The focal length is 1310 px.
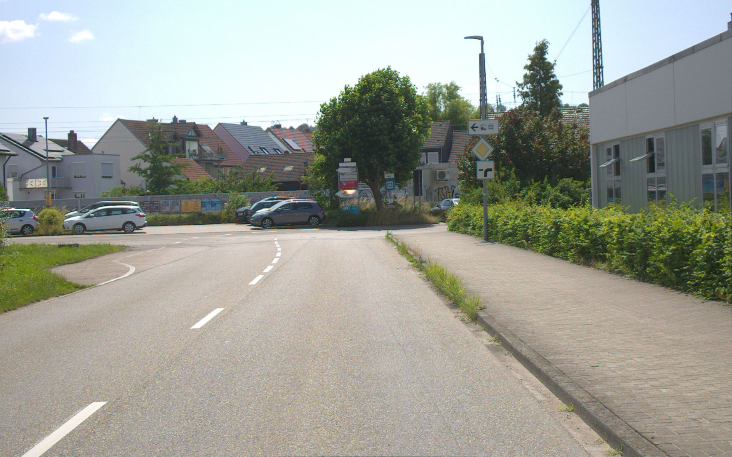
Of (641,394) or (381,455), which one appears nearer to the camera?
(381,455)

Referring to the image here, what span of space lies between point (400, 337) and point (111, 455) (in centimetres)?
733

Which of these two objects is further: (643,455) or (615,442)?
(615,442)

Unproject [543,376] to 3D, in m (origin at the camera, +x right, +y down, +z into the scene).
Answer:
(1.57, 1.33, 11.41)

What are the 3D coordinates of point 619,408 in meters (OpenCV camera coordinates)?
(1.75, 1.25, 8.93)

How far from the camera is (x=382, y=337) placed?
49.3 feet

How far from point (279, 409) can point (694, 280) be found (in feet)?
31.7

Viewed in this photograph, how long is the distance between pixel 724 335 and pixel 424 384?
3487 millimetres

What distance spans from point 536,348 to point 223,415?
426cm

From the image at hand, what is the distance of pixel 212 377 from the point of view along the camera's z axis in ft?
37.9

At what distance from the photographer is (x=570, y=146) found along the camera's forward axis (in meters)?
55.0

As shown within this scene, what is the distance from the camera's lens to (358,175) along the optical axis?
246ft

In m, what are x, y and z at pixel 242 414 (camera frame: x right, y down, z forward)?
(-0.87, 1.37, 9.43)

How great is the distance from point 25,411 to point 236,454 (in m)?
2.87

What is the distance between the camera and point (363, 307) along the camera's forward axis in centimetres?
1918

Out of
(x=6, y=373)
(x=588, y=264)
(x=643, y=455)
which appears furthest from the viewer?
(x=588, y=264)

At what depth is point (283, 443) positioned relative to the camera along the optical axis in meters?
8.25

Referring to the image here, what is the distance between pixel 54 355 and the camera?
1389cm

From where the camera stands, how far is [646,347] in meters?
12.2

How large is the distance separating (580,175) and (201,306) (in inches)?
1498

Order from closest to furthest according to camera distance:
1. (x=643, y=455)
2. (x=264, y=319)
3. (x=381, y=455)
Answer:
(x=643, y=455), (x=381, y=455), (x=264, y=319)

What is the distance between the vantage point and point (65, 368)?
497 inches

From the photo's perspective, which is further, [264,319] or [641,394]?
[264,319]
